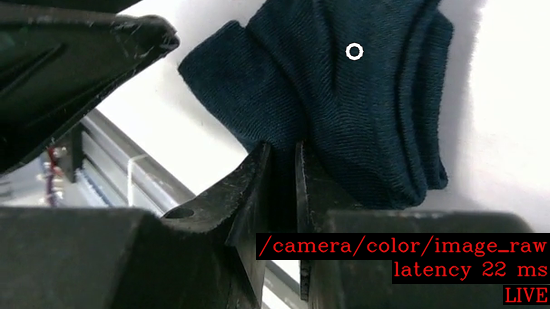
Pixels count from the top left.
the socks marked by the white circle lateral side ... Right
